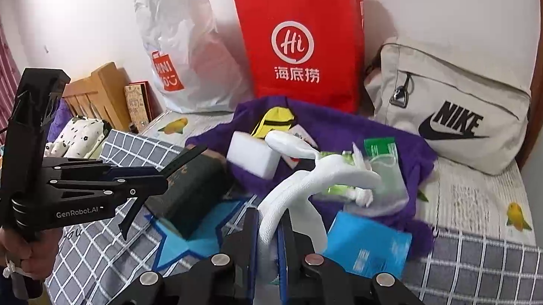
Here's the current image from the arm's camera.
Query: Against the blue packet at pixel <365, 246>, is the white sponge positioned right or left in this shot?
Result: left
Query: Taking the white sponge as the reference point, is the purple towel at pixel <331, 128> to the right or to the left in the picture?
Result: right
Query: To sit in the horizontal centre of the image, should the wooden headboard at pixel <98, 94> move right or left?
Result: right
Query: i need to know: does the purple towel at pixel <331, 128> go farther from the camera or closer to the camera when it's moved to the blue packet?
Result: closer
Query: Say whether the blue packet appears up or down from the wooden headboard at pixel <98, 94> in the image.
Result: down
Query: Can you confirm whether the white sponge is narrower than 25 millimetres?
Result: Nope.
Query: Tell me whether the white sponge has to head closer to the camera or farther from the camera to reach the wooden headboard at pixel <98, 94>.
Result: farther
